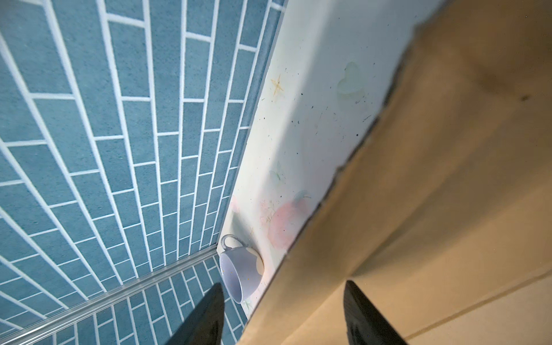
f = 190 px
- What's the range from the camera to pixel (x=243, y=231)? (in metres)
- Approximately 0.551m.
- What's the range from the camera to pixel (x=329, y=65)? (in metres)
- Approximately 0.256m.
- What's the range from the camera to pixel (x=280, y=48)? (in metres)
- Approximately 0.319m.
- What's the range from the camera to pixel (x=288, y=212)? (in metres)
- Approximately 0.380m.
